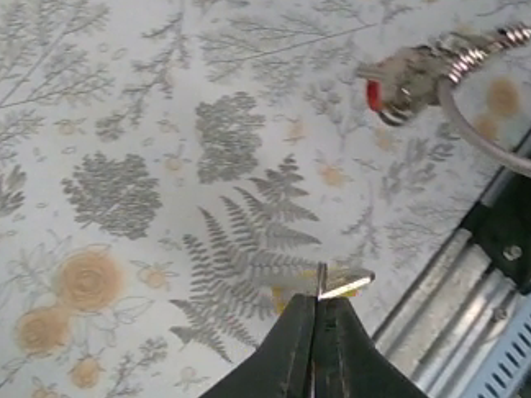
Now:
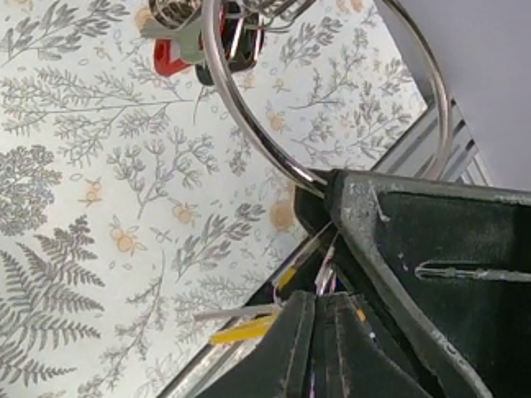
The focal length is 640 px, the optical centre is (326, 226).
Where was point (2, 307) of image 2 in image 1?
[231, 248]
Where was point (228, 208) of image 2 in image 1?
[428, 130]
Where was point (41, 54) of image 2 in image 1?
[230, 3]
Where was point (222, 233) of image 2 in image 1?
[424, 156]
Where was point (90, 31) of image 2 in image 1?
out of view
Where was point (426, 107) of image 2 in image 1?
out of view
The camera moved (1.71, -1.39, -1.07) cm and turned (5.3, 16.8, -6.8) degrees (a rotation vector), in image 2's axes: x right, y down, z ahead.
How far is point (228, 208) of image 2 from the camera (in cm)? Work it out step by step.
Same point in image 1: (428, 130)
Lens distortion: small
Without the rotation = (428, 130) rotated by (-5.3, -16.8, 6.8) degrees = (246, 192)
Disparity in x = 246 - 228 = 18 px
Pixels from centre = 246 - 326 = -80 px
Depth = (focal length · move right - pixels from centre · move ahead) / disparity = (640 · 1.71 - (-80) · (-1.07)) / 18 = (1094.4 - 85.6) / 18 = 1008.8 / 18 = 56.0 cm
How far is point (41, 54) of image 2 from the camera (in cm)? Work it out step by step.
Same point in image 1: (230, 3)
Lens distortion: small
Without the rotation = (230, 3) rotated by (-5.3, -16.8, 6.8) degrees = (56, 30)
Disparity in y = 30 - 54 = -24 px
Pixels from centre = 30 - 226 = -196 px
Depth = (focal length · move down - pixels from centre · move ahead) / disparity = (640 · (-1.39) - (-196) · (-1.07)) / (-24) = (-889.6 - 209.72) / (-24) = -1099.32 / (-24) = 45.8 cm
